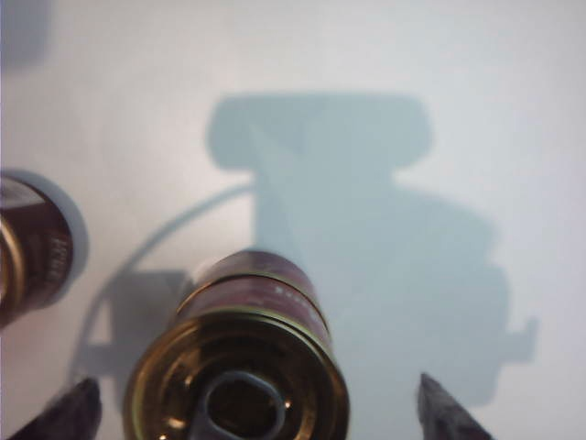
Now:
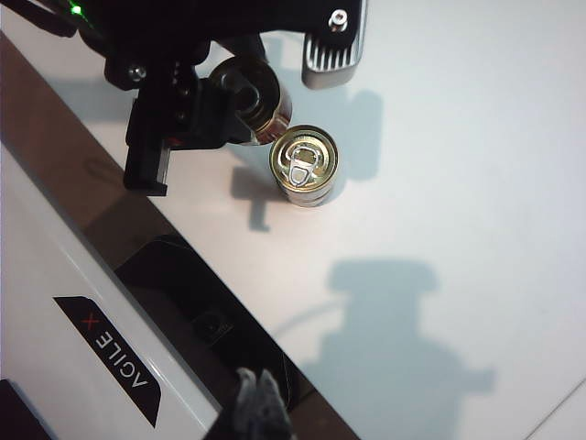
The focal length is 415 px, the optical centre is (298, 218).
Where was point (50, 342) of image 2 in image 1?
out of view
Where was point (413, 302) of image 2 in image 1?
out of view
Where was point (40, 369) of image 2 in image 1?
out of view
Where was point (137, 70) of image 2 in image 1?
out of view
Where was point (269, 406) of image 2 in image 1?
on the gripper
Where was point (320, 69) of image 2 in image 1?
moved
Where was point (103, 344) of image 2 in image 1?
out of view
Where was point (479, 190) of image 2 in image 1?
out of view
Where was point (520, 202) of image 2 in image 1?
out of view
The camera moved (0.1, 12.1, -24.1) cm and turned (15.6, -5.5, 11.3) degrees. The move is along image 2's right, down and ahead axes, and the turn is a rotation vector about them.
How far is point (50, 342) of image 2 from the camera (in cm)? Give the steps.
Match in image 1: out of view, so can't triangulate
Depth by eye ≈ 38.6 cm
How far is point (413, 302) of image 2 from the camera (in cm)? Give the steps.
Match in image 1: out of view, so can't triangulate
Depth by eye ≈ 37.4 cm
